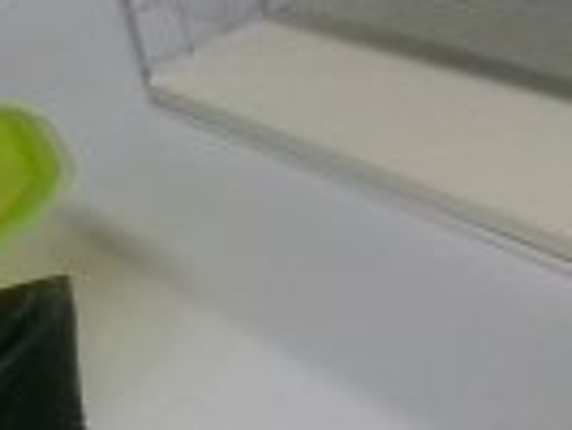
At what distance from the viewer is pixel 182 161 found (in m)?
0.41

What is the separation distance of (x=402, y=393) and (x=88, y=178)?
0.622ft

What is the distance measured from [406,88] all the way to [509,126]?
5.6 centimetres

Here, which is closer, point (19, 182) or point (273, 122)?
point (19, 182)

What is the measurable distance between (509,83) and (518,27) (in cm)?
5.3

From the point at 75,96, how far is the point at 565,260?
10.51 inches

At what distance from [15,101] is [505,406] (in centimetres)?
31.2

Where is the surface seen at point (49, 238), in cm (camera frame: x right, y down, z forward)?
(-9.1, 1.0, 37.2)

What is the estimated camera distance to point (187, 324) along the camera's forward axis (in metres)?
0.32

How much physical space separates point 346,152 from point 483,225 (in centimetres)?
6.6

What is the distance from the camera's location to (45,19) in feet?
1.85

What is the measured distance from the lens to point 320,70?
425 millimetres

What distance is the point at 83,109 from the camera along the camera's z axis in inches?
18.11

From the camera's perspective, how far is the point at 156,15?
0.54m

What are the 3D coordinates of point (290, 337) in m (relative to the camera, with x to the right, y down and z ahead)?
(0.002, 0.040, 0.302)

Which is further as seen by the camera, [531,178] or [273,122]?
[273,122]

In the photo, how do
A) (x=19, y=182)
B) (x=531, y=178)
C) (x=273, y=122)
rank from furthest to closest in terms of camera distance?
(x=273, y=122) > (x=531, y=178) > (x=19, y=182)

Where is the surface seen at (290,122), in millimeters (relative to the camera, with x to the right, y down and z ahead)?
(3, -38, 391)

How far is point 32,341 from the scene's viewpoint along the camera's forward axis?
0.09 metres

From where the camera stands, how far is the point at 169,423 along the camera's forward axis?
0.28 m

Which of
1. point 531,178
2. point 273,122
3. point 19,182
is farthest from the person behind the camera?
point 273,122

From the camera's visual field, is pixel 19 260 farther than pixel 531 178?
Yes

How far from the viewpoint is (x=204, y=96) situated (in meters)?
0.42
